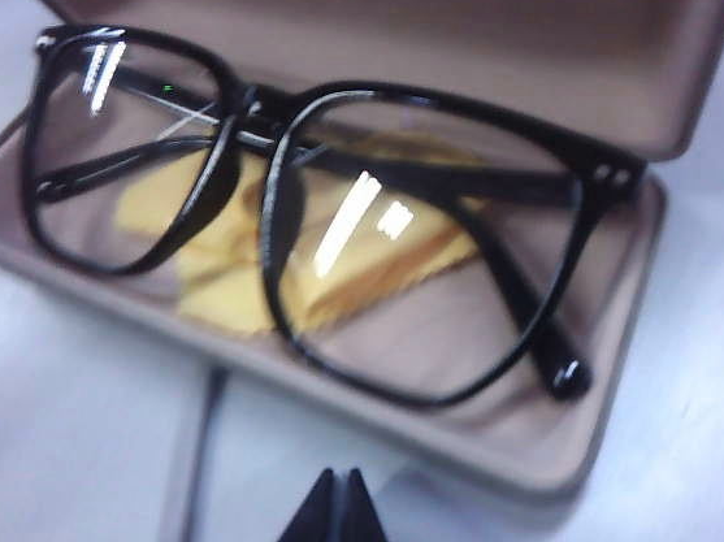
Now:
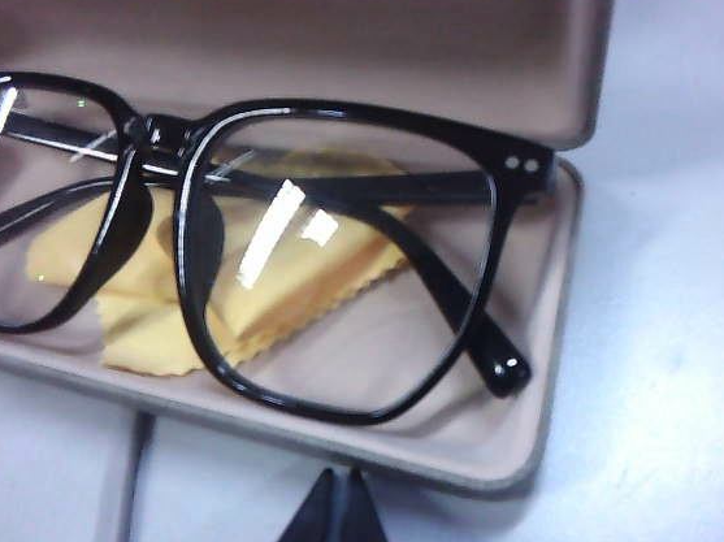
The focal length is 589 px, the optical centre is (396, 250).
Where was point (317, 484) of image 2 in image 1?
on the gripper
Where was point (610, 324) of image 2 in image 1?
[678, 335]
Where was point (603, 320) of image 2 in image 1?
[671, 331]
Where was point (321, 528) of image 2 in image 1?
on the gripper
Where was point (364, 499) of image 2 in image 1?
on the gripper
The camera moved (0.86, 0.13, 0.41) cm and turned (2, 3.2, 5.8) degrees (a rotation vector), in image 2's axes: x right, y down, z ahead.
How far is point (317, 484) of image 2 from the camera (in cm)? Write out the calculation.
In image 1: it moves with the camera, so can't triangulate
Depth by eye ≈ 8.9 cm
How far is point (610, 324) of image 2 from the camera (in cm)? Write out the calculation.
In image 1: (678, 335)
Lens distortion: small
With the camera's turn undone = (678, 335) rotated by (-2, -3.2, -5.8) degrees = (648, 327)
Shift in x = 648 − 610 = 38 px
Pixels from centre = 648 − 396 = 252 px
Depth = (focal length × move right − pixels from centre × move ahead) / shift = (589 × 0.86 − 252 × 0.41) / 38 = (506.54 − 103.32) / 38 = 403.22 / 38 = 10.6 cm
